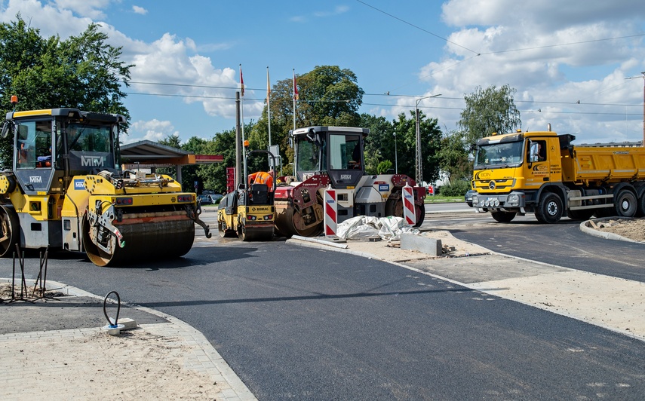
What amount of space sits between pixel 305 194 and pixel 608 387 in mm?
11861

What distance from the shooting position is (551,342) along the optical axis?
612 cm

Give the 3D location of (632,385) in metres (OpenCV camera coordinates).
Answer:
(2.53, 1.51, 4.86)

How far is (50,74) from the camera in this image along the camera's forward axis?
103ft

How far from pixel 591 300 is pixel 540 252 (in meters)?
5.02

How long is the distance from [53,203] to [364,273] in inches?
263

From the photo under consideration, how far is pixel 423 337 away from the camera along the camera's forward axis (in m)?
6.32

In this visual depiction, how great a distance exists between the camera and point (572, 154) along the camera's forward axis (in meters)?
20.8

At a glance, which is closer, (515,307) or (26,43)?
(515,307)

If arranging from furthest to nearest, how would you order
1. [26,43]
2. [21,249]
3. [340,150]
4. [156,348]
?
1. [26,43]
2. [340,150]
3. [21,249]
4. [156,348]

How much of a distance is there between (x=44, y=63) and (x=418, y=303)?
99.2 feet

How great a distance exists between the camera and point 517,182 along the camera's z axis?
19625 mm

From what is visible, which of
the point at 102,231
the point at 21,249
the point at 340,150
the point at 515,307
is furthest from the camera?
the point at 340,150

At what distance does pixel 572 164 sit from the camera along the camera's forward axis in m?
20.8

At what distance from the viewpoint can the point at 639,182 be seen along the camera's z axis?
22.8 metres

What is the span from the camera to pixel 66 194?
12.0m

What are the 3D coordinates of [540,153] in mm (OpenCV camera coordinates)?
(7306, -1580, 19906)

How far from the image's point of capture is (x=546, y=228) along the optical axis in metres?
18.7

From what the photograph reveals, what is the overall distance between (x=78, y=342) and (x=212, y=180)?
235ft

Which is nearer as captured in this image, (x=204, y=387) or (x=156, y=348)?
(x=204, y=387)

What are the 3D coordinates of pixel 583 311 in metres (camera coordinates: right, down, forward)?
(3.28, 1.40, 7.47)

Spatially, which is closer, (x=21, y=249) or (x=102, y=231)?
(x=102, y=231)

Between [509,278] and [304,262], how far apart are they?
391 centimetres
